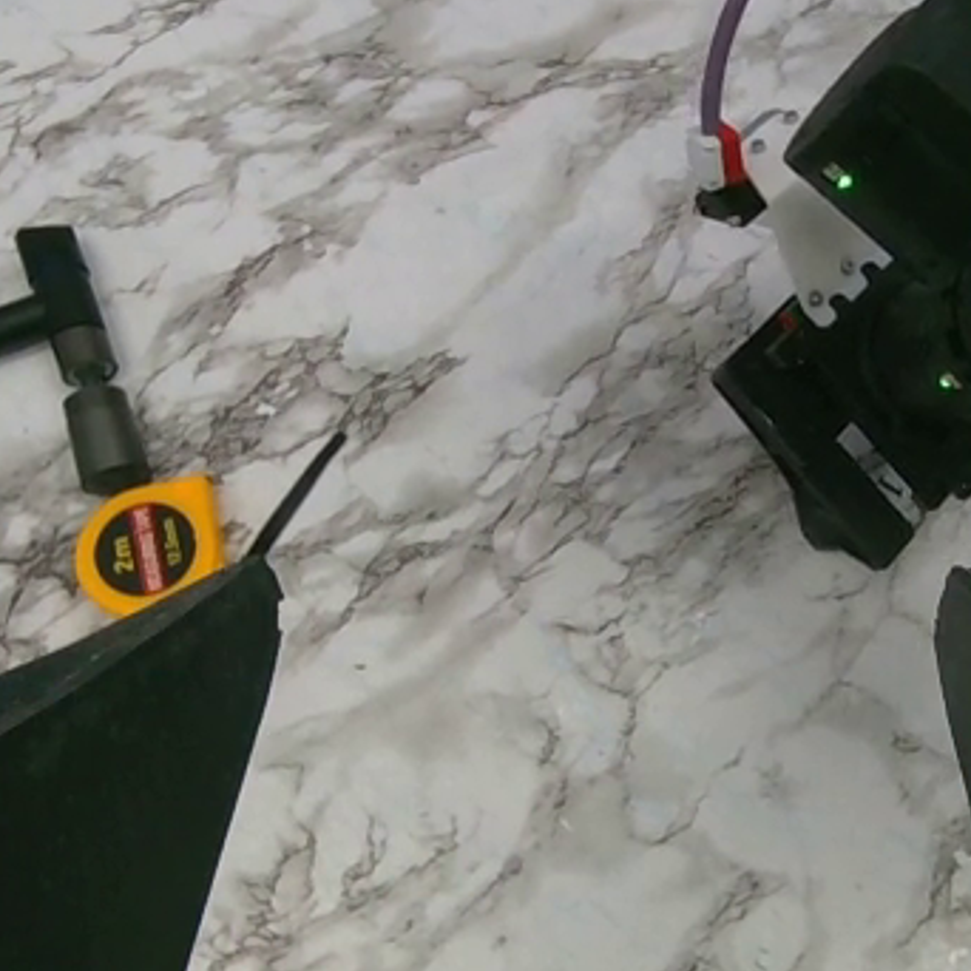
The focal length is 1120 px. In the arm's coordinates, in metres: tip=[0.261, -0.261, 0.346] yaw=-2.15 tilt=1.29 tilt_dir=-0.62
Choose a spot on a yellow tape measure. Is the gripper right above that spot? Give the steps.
Yellow tape measure: pixel (149, 543)
Where the gripper would land: (536, 826)
Gap right in the picture ≈ -0.161 m
Gap up in the picture ≈ 0.106 m
Picture right, in the arm's axes = (cos(yaw), sin(yaw)) = (cos(-2.15), sin(-2.15)) = (-0.547, -0.837)
Picture up, in the arm's axes = (-sin(yaw), cos(yaw)) = (0.837, -0.547)
Move = gap right × picture right + gap up × picture up = -0.161 × (-0.547, -0.837) + 0.106 × (0.837, -0.547) = (0.177, 0.077) m
Target = tip + move = (0.261, -0.261) + (0.177, 0.077) = (0.438, -0.184) m
Distance to move = √(0.177² + 0.077²) = 0.193 m
Lined up (within 0.02 m)? 0.193 ≥ 0.02, so no
